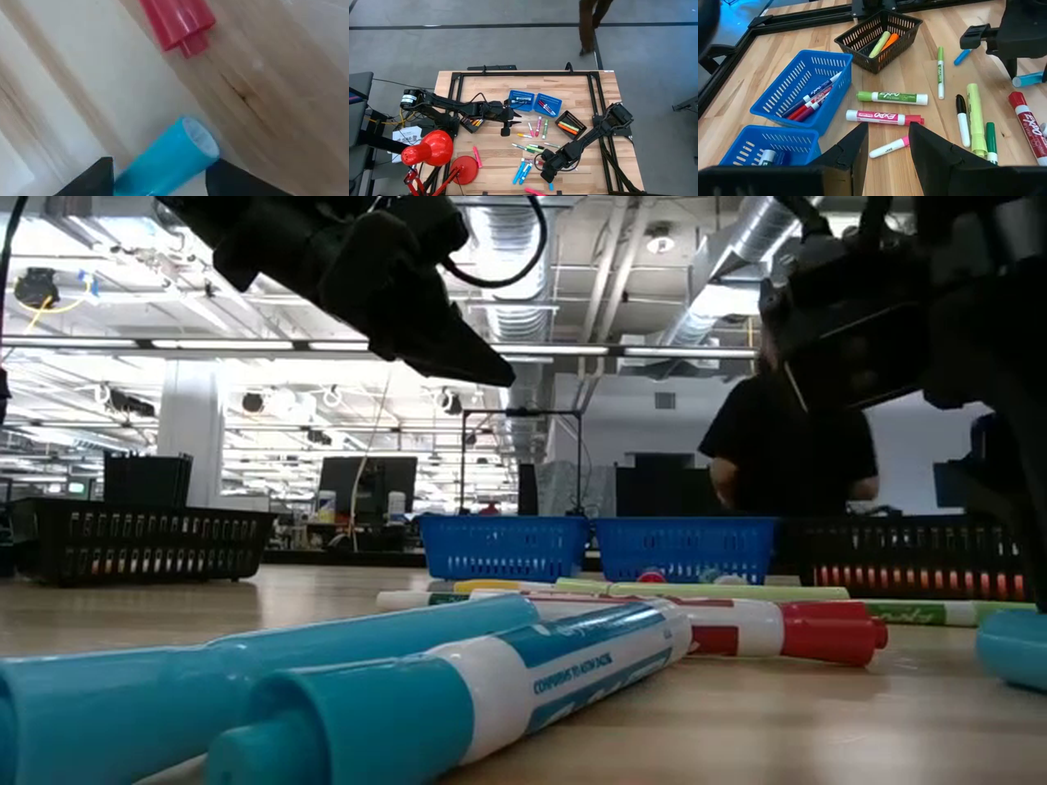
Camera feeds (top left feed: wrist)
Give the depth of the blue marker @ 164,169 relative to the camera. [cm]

9.9 cm.

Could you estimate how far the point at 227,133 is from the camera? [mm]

104 mm.

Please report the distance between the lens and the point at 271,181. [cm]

10.3 cm.

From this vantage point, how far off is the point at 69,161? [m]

0.124 m.

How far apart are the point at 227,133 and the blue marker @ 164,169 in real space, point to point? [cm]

2.4 cm.

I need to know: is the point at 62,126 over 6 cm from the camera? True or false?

True.

